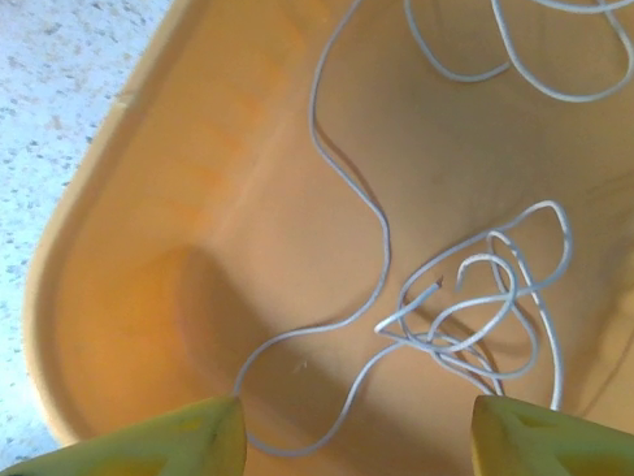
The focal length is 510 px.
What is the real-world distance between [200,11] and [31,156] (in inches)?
5.21

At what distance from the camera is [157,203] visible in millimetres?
178

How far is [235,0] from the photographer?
158mm

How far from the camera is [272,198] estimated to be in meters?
0.200

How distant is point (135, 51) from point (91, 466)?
0.649 ft

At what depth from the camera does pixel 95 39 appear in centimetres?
23.3

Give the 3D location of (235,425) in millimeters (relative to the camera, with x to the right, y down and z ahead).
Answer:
(-14, 33, 90)

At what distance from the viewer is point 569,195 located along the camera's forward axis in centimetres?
16.8

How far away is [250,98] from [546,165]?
10.9 cm

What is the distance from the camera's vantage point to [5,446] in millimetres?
228

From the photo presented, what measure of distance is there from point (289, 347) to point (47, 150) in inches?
5.63

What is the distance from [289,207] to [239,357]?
0.061 metres

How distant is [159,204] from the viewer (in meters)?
0.178

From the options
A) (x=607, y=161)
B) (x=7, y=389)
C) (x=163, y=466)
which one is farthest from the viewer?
(x=7, y=389)

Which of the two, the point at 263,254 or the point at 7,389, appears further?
the point at 7,389

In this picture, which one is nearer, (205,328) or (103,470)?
(103,470)

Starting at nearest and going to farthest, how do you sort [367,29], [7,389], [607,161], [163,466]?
[163,466] → [607,161] → [367,29] → [7,389]

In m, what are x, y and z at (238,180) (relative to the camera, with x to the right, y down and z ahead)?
(-0.031, -0.023, 0.204)

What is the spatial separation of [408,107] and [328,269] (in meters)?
0.068

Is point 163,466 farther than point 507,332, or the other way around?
point 507,332

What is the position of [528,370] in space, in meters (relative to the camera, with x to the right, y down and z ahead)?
(0.071, 0.044, 0.166)

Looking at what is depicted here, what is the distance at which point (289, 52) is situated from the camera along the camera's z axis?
0.196 meters

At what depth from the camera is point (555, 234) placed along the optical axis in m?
0.169
